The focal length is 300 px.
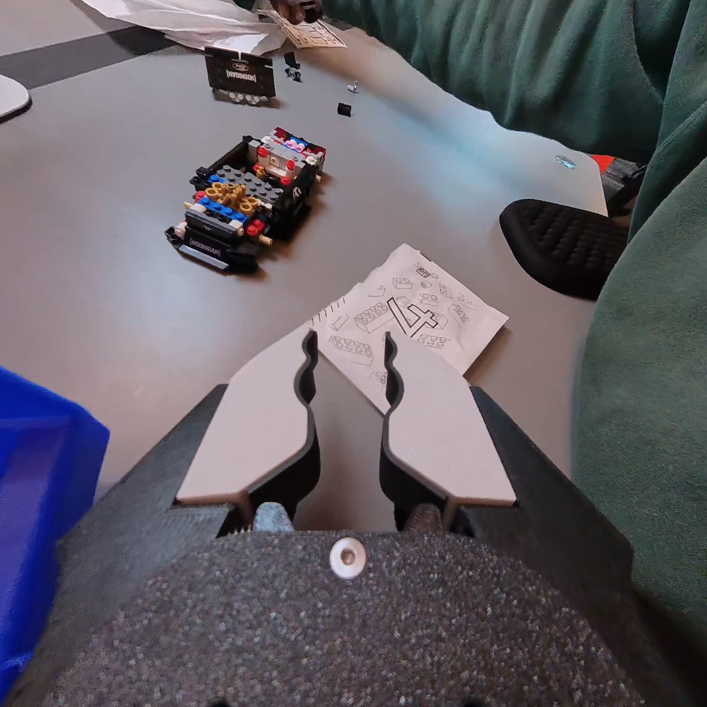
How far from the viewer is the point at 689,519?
145 millimetres

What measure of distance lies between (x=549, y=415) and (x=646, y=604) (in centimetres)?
10.4

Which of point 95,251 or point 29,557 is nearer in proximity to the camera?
point 29,557

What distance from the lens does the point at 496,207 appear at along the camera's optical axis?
13.43 inches

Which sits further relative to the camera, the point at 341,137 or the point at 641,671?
the point at 341,137

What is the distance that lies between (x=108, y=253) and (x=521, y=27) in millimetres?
401

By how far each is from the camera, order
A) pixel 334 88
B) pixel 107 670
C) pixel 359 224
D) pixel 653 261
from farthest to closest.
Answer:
pixel 334 88
pixel 359 224
pixel 653 261
pixel 107 670

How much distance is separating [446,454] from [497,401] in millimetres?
158

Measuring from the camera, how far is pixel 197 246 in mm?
198

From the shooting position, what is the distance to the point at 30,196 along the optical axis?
0.191 meters

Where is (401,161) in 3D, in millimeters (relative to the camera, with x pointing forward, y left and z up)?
(338, -55, 219)

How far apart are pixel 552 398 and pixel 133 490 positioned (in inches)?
9.91

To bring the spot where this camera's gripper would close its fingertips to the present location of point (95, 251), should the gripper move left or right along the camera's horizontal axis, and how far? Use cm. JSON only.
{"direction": "left", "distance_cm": 15.9}

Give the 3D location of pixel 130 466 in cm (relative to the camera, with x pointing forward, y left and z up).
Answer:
(13.6, 10.2, -5.2)

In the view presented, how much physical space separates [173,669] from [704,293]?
257 mm

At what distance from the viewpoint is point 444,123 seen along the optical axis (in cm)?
42.1

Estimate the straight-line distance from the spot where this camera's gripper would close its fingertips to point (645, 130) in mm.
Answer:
348

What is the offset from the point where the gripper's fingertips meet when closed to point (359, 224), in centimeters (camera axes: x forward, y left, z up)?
(12.1, -0.6, 10.6)

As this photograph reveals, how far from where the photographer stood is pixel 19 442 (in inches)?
3.55

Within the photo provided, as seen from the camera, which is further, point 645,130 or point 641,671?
point 645,130

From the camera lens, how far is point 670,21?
22.1 centimetres

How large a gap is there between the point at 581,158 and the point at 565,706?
68.4 cm

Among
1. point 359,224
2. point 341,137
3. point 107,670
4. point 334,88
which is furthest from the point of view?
point 334,88

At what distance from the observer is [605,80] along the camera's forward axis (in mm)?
257

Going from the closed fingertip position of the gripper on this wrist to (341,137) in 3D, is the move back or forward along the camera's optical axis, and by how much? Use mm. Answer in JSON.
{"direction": "forward", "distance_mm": 185}

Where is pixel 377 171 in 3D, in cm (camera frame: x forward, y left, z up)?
(31.3, -2.6, 19.2)

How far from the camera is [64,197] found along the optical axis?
7.78 inches
